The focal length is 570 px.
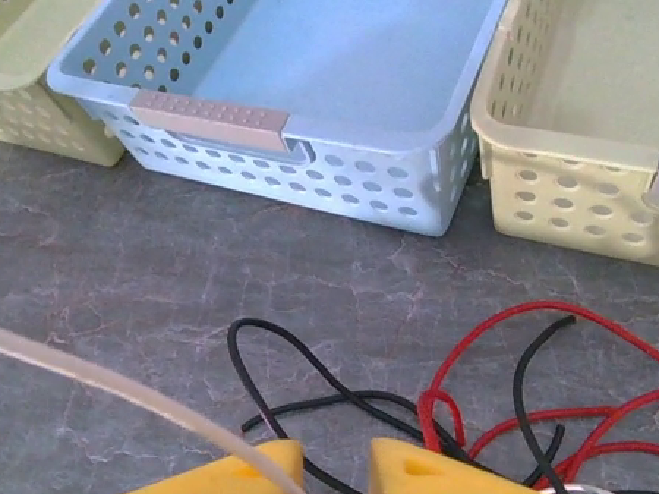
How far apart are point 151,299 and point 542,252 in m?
0.198

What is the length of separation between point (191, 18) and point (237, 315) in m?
0.198

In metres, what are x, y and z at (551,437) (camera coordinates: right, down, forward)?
(0.088, 0.075, 0.224)

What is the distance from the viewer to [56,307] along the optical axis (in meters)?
0.314

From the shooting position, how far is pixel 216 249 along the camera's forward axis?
30.9cm

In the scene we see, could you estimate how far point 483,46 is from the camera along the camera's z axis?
224mm

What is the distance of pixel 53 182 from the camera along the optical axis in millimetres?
366

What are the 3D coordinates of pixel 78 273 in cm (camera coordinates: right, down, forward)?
(-14.1, 1.5, 32.3)

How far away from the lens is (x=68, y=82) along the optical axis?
0.276m

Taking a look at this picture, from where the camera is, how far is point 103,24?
304mm

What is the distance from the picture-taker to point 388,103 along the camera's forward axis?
331 mm

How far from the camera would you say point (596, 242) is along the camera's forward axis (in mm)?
246

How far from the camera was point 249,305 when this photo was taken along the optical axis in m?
0.286

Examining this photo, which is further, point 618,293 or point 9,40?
point 9,40

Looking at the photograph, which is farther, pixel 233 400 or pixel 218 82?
pixel 218 82

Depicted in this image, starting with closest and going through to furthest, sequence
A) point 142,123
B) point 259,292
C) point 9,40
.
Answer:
point 142,123 → point 259,292 → point 9,40

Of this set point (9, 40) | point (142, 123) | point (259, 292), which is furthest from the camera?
point (9, 40)

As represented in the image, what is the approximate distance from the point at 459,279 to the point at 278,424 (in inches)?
4.13

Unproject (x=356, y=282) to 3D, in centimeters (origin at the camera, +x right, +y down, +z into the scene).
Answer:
(1.3, 1.7, 27.9)

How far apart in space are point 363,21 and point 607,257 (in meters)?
0.218

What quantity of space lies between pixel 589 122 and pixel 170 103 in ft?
0.681

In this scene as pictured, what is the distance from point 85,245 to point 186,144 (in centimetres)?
9.5

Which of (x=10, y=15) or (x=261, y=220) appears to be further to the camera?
(x=10, y=15)
